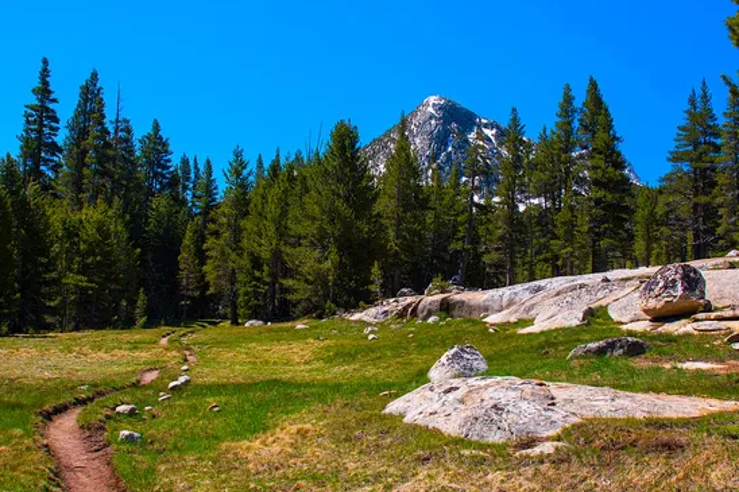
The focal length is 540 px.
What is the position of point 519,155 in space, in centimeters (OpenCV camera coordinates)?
(1931, -1160, 6924)

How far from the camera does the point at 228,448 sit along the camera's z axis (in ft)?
49.6

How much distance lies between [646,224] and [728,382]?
6417 cm

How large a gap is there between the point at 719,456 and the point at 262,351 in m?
29.6

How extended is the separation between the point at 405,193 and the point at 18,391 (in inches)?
1892

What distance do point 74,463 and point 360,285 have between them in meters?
42.6

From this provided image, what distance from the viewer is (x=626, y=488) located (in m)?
8.81

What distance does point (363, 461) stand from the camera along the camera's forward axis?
12.3 meters

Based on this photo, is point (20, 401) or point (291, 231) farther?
point (291, 231)

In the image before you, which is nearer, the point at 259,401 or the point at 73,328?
the point at 259,401

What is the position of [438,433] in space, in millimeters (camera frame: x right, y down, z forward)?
(1682, 4547, 12986)

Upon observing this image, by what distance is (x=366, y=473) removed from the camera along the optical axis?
11511mm

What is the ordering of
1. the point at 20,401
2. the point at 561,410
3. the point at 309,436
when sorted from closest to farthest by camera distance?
1. the point at 561,410
2. the point at 309,436
3. the point at 20,401

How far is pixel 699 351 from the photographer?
735 inches

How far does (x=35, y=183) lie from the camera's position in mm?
72307

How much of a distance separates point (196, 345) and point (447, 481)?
33058 mm

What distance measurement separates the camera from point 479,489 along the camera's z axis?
9630mm

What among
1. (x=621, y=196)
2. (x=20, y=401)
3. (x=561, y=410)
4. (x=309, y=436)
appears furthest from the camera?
(x=621, y=196)

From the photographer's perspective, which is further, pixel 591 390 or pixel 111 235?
pixel 111 235

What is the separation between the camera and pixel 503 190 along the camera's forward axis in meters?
68.2

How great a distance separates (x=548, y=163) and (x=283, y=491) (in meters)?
63.7

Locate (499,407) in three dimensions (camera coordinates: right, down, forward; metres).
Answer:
(3.12, 3.89, 12.87)

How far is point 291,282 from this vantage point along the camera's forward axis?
54766 mm
